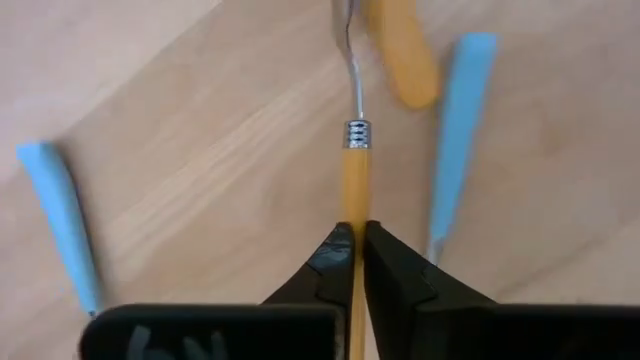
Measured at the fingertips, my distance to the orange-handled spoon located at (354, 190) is 2.0 cm.
